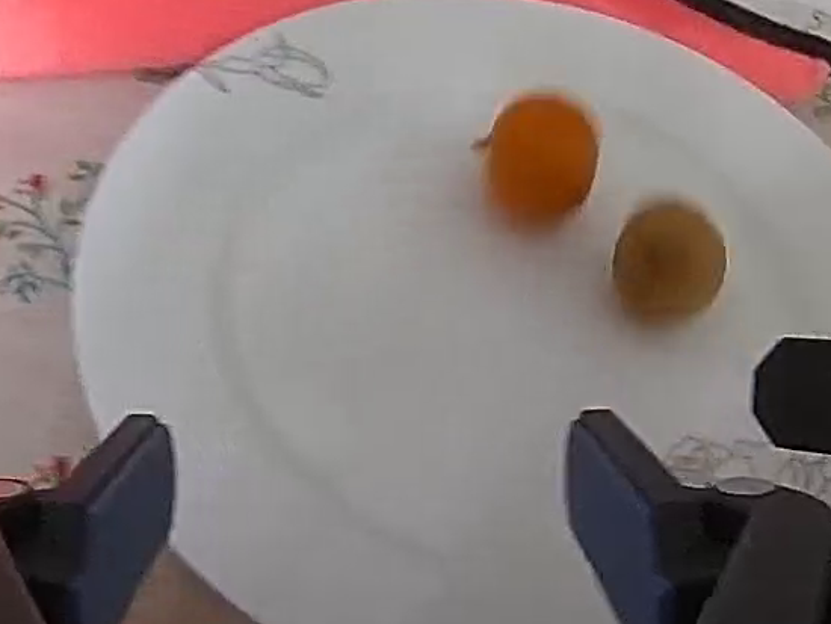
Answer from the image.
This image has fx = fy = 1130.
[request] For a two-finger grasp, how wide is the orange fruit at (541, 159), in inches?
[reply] About 1 inch
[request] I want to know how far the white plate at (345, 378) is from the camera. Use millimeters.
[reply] About 242 millimeters
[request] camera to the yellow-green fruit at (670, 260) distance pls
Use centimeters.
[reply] About 26 centimeters
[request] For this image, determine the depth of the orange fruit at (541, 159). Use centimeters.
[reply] About 27 centimeters
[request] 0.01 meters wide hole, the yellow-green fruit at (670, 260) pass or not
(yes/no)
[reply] No
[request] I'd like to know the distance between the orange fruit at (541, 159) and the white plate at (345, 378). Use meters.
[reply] About 0.07 meters
